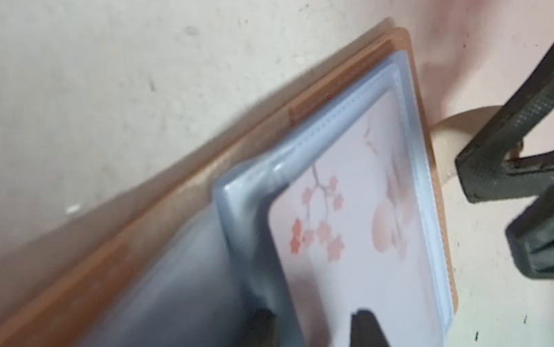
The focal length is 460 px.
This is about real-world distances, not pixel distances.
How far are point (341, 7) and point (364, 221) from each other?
0.054m

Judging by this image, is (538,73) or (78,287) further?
(538,73)

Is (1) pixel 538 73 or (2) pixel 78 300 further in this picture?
(1) pixel 538 73

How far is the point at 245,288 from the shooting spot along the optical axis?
101 mm

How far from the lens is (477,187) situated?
15.9 centimetres

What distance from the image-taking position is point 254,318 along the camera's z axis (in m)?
0.098

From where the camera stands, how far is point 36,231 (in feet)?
0.228

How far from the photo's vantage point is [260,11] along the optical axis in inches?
3.58

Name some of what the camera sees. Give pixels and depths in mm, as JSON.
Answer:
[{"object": "card holder", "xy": [91, 279], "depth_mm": 77}, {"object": "blossom-print credit card", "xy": [362, 243], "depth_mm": 128}, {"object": "bluish sleeve", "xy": [242, 237], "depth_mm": 97}]

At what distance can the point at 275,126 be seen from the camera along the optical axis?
0.101 metres

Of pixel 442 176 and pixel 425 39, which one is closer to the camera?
pixel 425 39

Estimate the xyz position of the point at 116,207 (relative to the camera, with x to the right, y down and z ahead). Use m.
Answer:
(-0.025, 0.004, 0.078)

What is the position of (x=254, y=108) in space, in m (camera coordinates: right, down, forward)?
(-0.004, -0.013, 0.095)

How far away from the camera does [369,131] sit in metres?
0.126

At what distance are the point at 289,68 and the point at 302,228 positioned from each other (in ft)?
0.112

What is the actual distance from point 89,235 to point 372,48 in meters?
0.087

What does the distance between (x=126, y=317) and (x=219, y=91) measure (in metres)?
0.039

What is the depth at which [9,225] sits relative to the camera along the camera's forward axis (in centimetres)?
6.7
